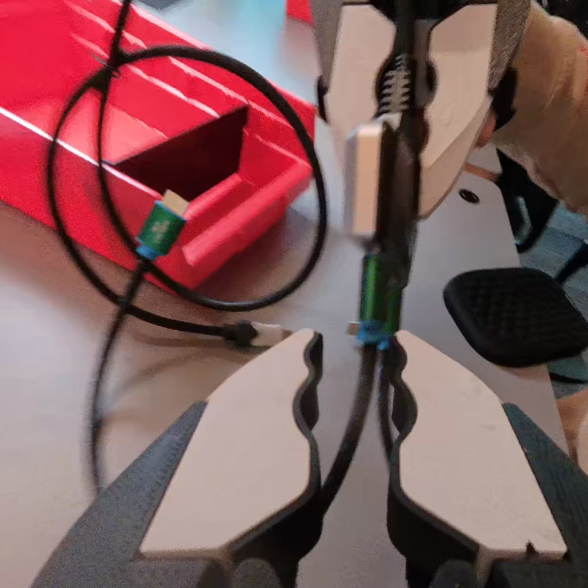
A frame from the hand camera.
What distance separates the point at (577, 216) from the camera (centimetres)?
230.2 cm.

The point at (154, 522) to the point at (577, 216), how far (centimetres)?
292.3 cm.

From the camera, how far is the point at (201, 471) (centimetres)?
7.5 cm.

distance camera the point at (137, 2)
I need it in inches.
28.4 in.

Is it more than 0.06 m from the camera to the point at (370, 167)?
Yes.

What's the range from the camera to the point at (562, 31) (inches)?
10.9 in.

